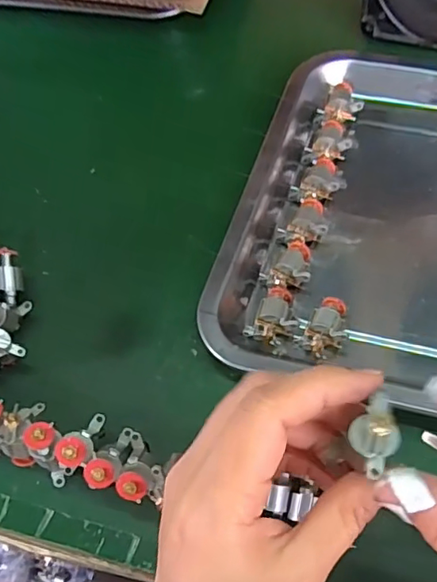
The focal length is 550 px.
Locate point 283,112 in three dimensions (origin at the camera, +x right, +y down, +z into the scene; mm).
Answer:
(46, -111, 402)

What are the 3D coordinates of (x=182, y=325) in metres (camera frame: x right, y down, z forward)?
(-0.021, 0.025, 0.338)

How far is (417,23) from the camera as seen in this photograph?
0.444 meters

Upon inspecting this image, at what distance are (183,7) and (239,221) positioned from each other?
0.704 feet

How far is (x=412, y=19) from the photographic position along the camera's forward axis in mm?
445

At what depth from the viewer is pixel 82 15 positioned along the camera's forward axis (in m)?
0.517

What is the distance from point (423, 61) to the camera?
46.8 cm

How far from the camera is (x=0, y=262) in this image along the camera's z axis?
1.118 feet

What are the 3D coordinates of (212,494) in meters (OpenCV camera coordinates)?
(-0.002, 0.063, 0.158)

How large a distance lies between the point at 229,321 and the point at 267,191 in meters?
0.101

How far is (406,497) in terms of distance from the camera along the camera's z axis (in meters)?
0.148

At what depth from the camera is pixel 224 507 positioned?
156mm

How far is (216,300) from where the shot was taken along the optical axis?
0.321 metres

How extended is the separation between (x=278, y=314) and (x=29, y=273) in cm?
16.7

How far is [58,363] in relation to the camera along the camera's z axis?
1.094ft
